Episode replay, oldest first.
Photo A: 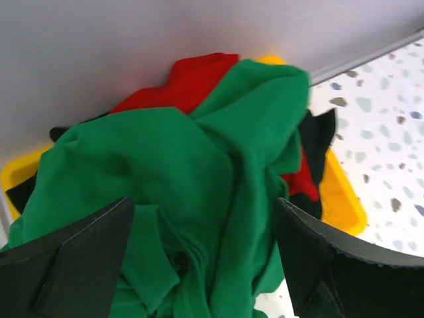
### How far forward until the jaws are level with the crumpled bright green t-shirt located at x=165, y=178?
1.1 in

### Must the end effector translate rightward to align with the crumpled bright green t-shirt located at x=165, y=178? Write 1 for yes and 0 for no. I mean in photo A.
0

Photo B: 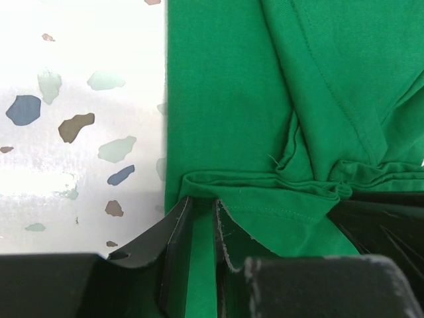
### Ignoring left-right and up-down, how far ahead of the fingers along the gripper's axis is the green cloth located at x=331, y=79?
2.4 in

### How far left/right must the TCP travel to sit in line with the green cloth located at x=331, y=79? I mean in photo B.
Right 3.1 in

